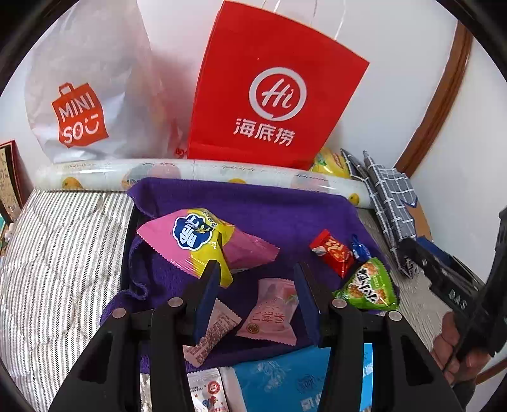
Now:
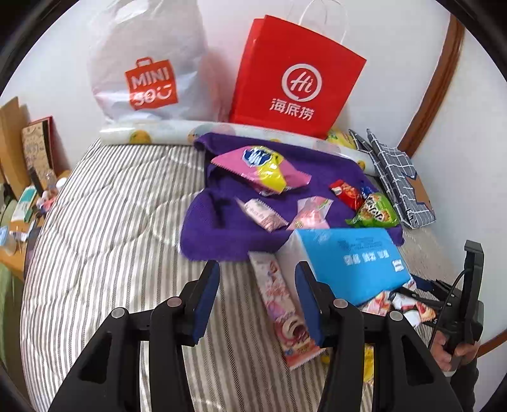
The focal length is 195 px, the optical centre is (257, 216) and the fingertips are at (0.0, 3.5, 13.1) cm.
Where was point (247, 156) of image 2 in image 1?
[178, 230]
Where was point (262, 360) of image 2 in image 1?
out of view
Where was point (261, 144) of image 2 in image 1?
[210, 197]
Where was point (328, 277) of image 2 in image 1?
out of view
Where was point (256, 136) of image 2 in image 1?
[210, 177]
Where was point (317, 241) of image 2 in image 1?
[263, 389]
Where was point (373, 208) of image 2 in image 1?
[365, 286]
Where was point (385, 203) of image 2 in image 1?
[383, 277]
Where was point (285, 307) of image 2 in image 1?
out of view
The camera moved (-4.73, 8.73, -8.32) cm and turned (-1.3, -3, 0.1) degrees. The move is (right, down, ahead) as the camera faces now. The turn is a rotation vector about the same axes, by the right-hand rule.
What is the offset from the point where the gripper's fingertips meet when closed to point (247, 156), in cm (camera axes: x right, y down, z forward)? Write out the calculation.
In image 1: (178, 230)
Lens distortion: small
With the camera's turn undone = (178, 230) rotated by (1.3, 3, -0.1) degrees = (190, 225)
Shift in y = 225 - 156 = 69 px
Pixels from centre = 225 - 216 = 9 px
Depth = (focal length * move down - pixels from centre * move ahead) / shift = (195 * 8.73 - 9 * (-8.32)) / 69 = (1702.35 - (-74.88)) / 69 = 1777.23 / 69 = 25.8 cm
Right of the camera: about -1.4 cm
Down from the camera: about -8.1 cm
From the fingertips = (right, down, depth) - fingertips = (-1.4, -8.1, 25.8) - (0.0, 3.5, 13.1) = (-1.4, -11.6, 12.7) cm
Is that point where the fingertips would close? no
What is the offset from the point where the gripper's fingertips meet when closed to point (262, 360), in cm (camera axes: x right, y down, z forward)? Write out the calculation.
In image 1: out of view, so can't triangulate
Depth: about 14.2 cm
Right of the camera: about 0.5 cm
Down from the camera: about 13.1 cm
From the fingertips = (right, down, depth) - fingertips = (0.5, 13.1, 14.2) - (0.0, 3.5, 13.1) = (0.5, 9.6, 1.1) cm
Is that point where the fingertips would close? no
